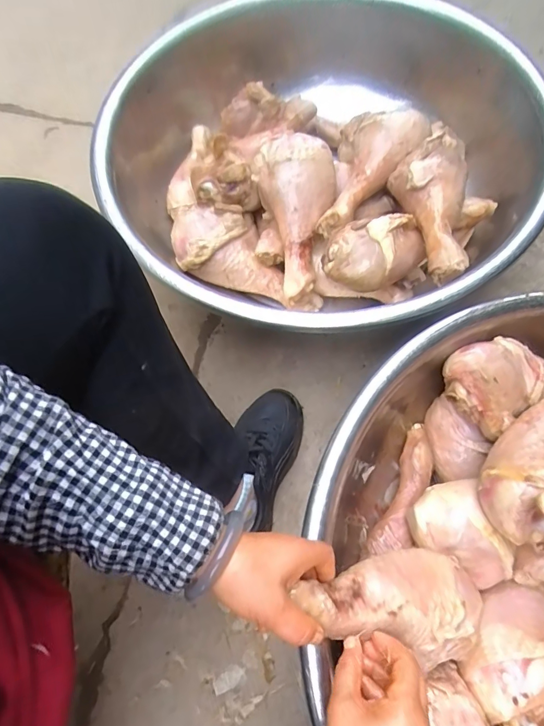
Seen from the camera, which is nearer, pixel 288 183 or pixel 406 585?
pixel 406 585

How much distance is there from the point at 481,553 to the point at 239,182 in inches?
25.44

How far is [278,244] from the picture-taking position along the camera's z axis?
0.698 meters

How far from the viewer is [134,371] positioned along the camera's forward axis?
36.8 cm

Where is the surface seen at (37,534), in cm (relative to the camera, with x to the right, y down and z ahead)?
(-15.7, 11.6, 28.5)

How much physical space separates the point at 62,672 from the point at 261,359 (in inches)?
18.64

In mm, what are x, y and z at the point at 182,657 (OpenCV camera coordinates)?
(-114, 378, 523)

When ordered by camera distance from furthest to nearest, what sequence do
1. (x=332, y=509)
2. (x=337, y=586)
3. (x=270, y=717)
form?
(x=270, y=717), (x=332, y=509), (x=337, y=586)

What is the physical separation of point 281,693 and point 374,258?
58.5 cm

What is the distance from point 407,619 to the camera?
1.205 feet

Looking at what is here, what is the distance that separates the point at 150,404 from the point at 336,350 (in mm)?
388

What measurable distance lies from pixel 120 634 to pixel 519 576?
20.01 inches

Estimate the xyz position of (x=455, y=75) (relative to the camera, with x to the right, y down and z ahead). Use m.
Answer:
(0.360, -0.559, 0.827)

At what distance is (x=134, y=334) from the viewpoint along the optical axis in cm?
37.1

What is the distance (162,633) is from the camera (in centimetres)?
53.8

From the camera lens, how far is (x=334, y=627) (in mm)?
342

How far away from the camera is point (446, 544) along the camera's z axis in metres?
0.458

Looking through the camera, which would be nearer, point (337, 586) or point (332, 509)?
point (337, 586)

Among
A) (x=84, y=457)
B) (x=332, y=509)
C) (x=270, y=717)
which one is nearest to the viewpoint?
(x=84, y=457)

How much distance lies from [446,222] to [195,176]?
41.7 centimetres

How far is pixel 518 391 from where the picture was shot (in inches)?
19.67

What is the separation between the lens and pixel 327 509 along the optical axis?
1.355ft

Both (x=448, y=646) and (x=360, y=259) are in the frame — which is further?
(x=360, y=259)
